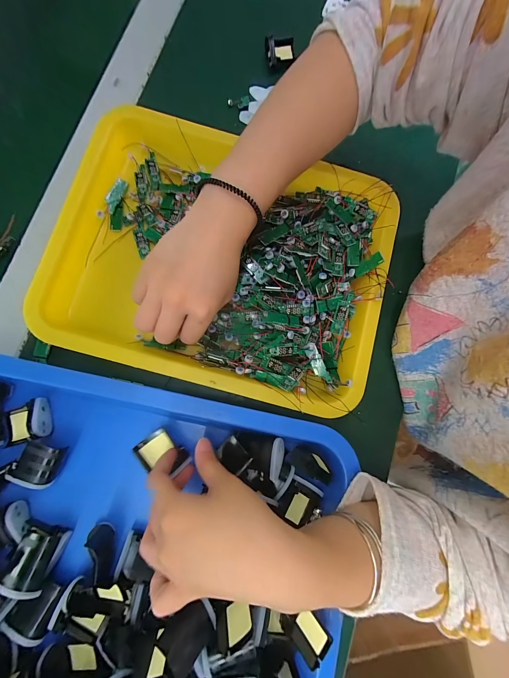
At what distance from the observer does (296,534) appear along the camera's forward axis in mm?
169

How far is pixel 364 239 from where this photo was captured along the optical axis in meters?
0.291

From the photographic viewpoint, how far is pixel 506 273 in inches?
7.52

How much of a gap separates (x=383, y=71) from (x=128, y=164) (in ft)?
0.853

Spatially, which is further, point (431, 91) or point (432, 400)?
point (432, 400)

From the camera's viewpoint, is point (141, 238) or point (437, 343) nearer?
point (437, 343)

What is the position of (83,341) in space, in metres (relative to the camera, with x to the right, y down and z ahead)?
(-0.158, 0.002, 0.249)

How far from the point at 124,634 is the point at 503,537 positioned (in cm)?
30.0

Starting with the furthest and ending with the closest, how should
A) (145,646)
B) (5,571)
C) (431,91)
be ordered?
1. (5,571)
2. (145,646)
3. (431,91)

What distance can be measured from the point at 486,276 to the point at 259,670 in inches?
13.51

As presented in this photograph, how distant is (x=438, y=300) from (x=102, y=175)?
37.2 centimetres

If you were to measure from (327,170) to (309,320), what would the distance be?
0.167 m

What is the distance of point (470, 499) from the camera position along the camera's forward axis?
0.223 meters

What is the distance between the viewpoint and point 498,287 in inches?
7.78

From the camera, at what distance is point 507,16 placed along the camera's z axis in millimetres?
146

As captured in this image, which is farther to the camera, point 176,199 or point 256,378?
point 176,199

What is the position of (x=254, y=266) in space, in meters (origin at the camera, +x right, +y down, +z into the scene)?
(0.000, -0.073, 0.270)

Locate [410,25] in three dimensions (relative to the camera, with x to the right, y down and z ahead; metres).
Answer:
(0.101, -0.204, 0.173)

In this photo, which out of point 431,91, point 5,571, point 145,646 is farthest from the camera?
point 5,571

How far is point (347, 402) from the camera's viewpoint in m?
0.257

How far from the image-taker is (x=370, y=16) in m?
0.188

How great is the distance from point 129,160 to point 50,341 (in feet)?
0.708

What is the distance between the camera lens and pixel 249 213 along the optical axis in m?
0.209
